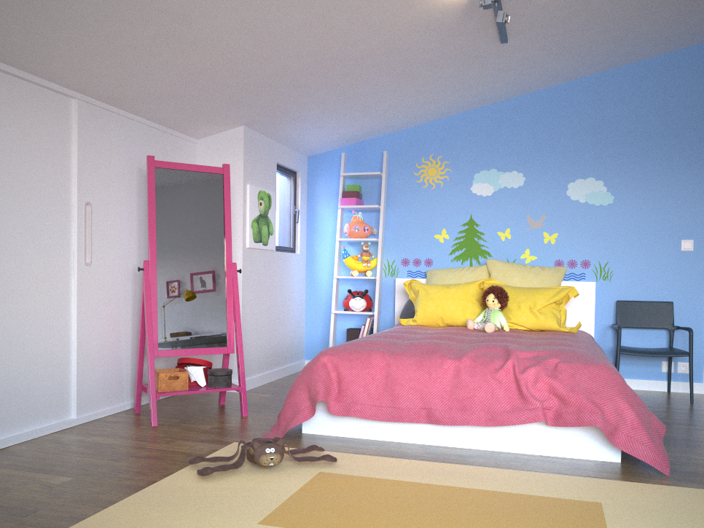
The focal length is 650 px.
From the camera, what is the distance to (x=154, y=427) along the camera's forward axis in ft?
11.1

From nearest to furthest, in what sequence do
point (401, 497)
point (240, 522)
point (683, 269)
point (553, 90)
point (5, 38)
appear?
point (240, 522) → point (401, 497) → point (5, 38) → point (683, 269) → point (553, 90)

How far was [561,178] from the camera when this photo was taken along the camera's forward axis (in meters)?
5.02

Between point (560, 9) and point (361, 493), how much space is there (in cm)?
284

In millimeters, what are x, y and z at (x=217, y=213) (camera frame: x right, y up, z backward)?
(-801, 298, -3870)

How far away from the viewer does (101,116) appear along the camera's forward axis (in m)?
3.64

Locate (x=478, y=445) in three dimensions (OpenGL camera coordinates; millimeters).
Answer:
(607, -871, -3057)

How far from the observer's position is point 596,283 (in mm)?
4921

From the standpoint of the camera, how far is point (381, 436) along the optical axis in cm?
320

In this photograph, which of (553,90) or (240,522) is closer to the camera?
(240,522)

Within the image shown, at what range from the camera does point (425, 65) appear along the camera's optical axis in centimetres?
408

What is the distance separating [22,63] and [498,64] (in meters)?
2.83

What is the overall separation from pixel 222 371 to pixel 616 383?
2.11 meters

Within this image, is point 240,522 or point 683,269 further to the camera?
point 683,269

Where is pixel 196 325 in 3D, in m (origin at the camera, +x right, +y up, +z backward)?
(-0.90, -0.36, -3.73)

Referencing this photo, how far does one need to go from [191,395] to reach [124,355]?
0.65m

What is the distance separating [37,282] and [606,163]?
398cm

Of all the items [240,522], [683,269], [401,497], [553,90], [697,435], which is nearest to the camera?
[240,522]

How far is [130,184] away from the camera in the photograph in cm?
388

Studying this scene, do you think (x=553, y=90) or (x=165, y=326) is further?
(x=553, y=90)

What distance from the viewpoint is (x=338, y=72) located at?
12.8 ft

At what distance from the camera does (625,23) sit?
4068mm

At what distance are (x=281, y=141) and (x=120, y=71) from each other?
185 cm
